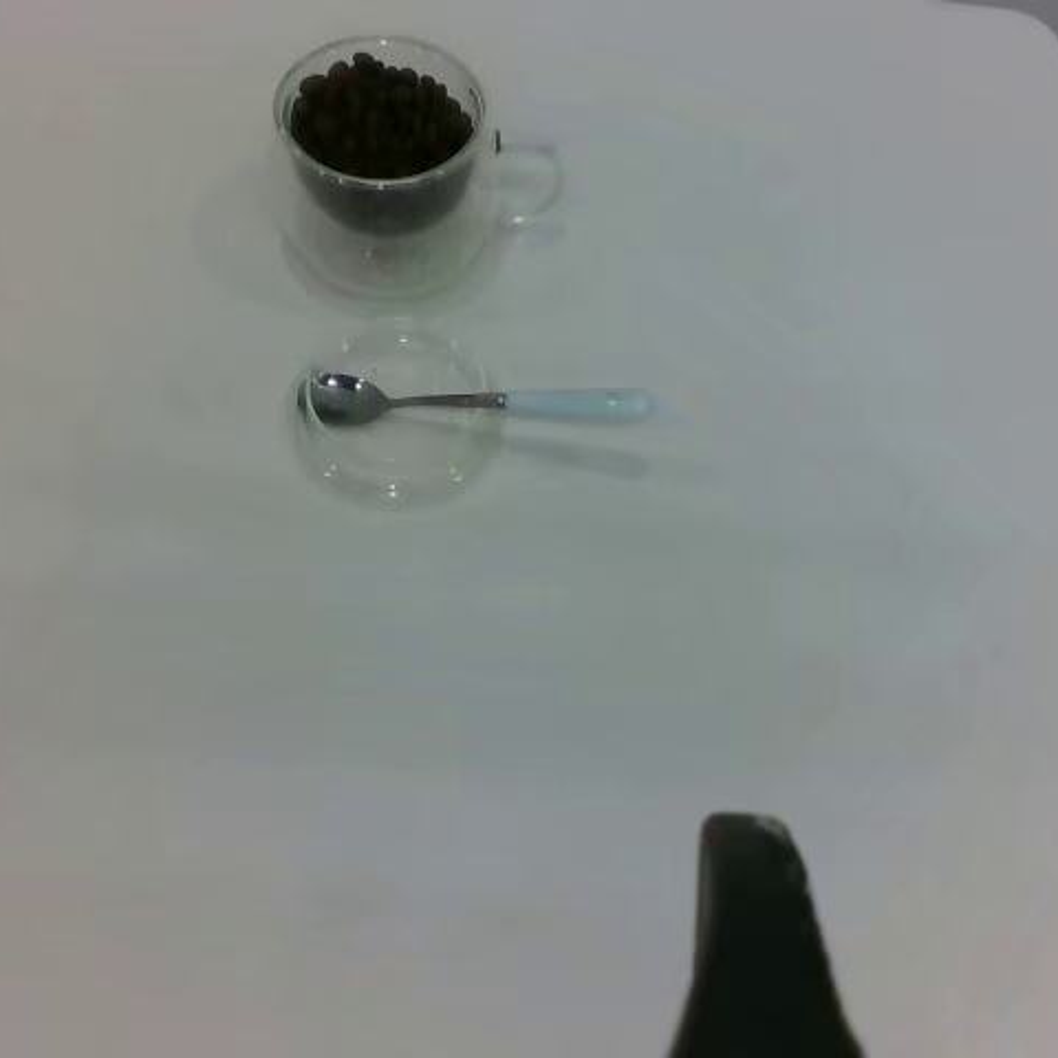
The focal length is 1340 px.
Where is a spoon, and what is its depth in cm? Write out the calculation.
Position in the image: (344, 397)
Edges: (298, 398), (653, 398)
Apparent size = 653 - 298 = 355 px
True size ≈ 14.8 cm
Depth = focal length × true size / apparent size = 1340 × 14.8 / 355 = 55.9 cm
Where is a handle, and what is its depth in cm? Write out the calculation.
Position in the image: (598, 406)
Edges: (505, 405), (653, 405)
Apparent size = 653 - 505 = 148 px
True size ≈ 6.2 cm
Depth = focal length × true size / apparent size = 1340 × 6.2 / 148 = 56.1 cm
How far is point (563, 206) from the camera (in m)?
0.62
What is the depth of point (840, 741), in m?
0.50
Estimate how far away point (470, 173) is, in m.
0.55
